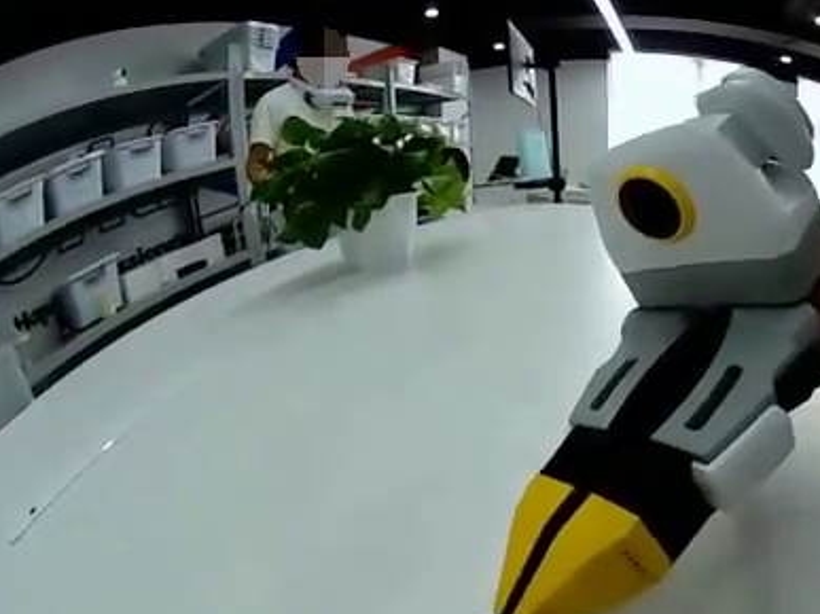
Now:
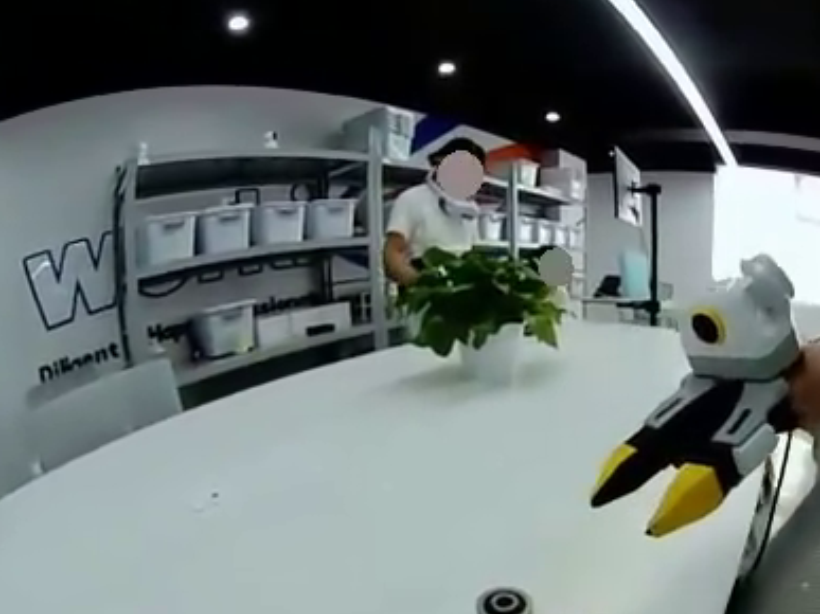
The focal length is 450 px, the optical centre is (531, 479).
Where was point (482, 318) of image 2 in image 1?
[363, 191]
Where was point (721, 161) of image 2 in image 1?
[616, 48]
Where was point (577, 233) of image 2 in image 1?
[462, 128]
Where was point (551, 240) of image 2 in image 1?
[434, 136]
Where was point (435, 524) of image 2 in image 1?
[317, 490]
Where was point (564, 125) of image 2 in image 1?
[444, 21]
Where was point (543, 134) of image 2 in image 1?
[421, 33]
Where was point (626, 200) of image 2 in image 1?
[520, 76]
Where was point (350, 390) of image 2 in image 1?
[209, 317]
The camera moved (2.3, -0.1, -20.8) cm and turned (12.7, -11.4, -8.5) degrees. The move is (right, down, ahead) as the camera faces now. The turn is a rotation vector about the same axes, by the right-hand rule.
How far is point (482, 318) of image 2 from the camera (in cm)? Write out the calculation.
Same point in image 1: (363, 191)
Lens distortion: too large to triangulate
Estimated depth ~ 89.0 cm
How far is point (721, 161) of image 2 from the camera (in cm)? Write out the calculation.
Same point in image 1: (616, 48)
Lens distortion: too large to triangulate
Estimated depth ~ 413.6 cm
